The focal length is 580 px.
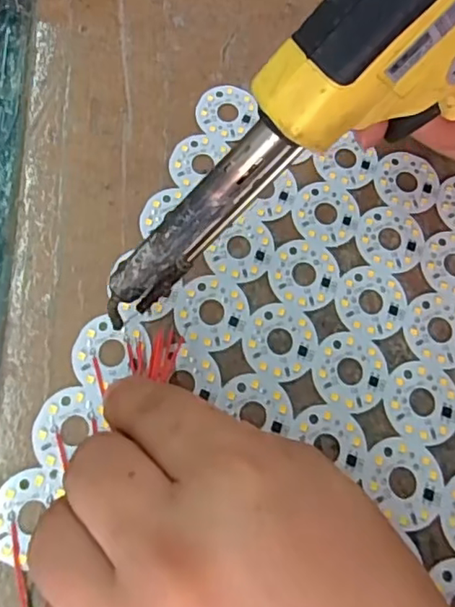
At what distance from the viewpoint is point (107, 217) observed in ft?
0.843

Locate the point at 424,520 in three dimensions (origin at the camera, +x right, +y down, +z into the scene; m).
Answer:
(0.073, 0.077, 0.239)

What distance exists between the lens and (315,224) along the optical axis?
0.261 meters

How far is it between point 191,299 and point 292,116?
10.8cm

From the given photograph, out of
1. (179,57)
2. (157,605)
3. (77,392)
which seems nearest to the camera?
(157,605)

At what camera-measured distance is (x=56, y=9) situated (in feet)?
0.914

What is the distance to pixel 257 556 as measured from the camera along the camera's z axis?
0.151 m

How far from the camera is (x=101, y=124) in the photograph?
10.48 inches

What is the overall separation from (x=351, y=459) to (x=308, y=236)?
0.090 m

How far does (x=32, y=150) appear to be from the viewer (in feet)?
0.859

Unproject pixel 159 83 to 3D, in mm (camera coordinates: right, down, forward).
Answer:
(-34, -110, 272)

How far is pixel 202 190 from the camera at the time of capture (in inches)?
7.47

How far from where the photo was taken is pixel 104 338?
0.807 ft

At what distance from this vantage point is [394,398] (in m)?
0.247

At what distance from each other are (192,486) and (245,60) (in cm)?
20.5

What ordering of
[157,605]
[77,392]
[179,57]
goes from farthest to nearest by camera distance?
[179,57]
[77,392]
[157,605]

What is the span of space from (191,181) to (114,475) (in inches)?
5.30

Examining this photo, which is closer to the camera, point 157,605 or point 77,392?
point 157,605

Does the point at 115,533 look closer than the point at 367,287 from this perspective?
Yes

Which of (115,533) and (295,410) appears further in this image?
(295,410)

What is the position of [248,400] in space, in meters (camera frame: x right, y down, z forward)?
(0.008, 0.036, 0.244)

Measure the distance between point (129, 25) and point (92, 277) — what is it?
0.444 ft

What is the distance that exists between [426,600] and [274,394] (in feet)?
0.295
